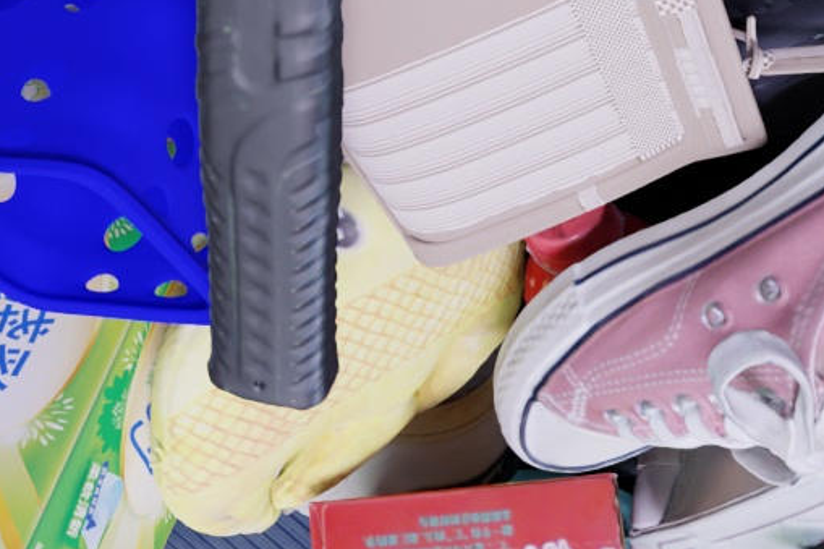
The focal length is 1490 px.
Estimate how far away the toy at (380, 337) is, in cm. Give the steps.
Endpoints: (196, 531), (514, 244)
True size ≈ 15.1 cm
Apparent size = √((514 − 196)² + (531 − 244)²) = 428 px
Distance = focal length × true size / apparent size = 1490 × 15.1 / 428 = 52.6 cm
